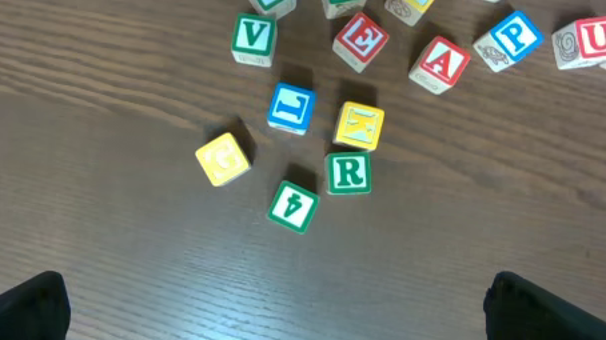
> In the image, should the yellow cube at (223, 162) move up or down to reach the green-framed cube at (256, 28)?
Up.
> Moving the gripper 200 mm ahead, are its fingertips carried past the green-framed cube at (256, 28)? Answer yes or no.
No.
> Is the gripper to the right of the green-framed cube at (256, 28)? Answer yes or no.
Yes.
